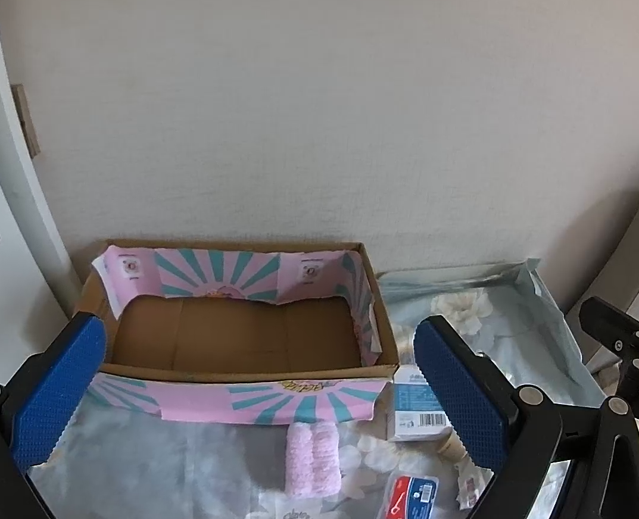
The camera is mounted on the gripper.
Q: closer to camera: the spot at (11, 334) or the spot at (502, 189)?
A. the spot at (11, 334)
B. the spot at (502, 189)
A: A
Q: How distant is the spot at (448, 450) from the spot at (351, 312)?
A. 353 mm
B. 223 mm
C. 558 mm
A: B
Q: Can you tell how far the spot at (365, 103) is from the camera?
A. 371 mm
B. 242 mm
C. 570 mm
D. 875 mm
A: A
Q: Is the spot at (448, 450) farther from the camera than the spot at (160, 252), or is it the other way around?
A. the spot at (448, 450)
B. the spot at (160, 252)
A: B
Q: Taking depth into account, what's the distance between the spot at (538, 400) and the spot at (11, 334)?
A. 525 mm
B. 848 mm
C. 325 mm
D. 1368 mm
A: A
